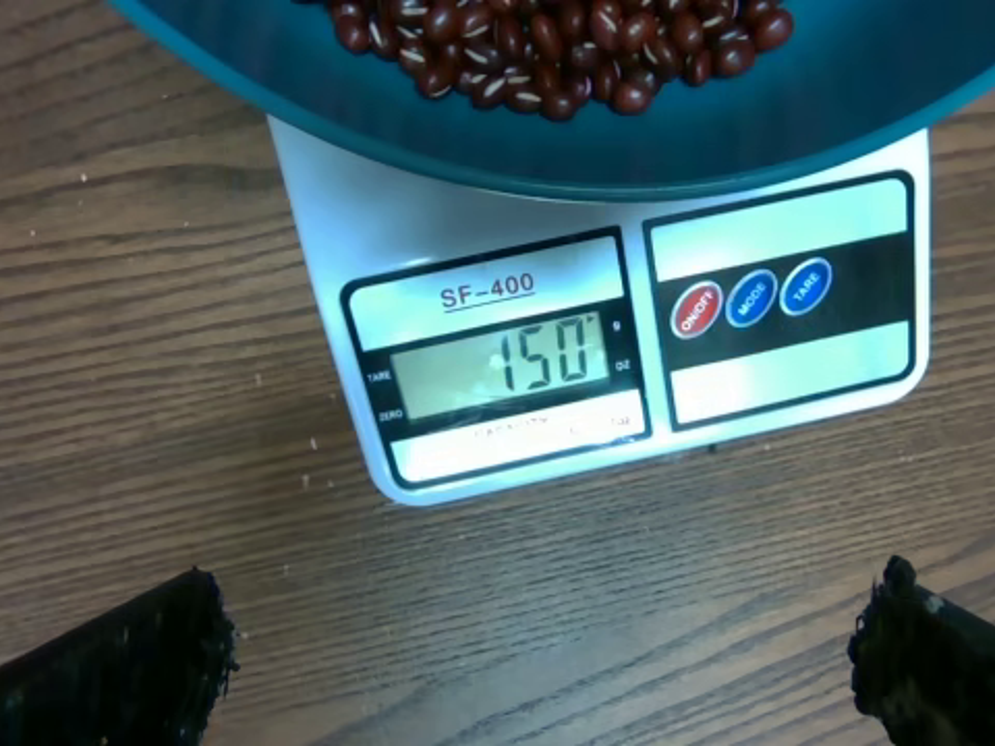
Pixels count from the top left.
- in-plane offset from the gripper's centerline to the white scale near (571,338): right by 0.3 cm, up by 0.5 cm
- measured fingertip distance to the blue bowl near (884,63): 9.7 cm
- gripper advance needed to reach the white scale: 8.7 cm
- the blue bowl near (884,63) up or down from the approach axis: up
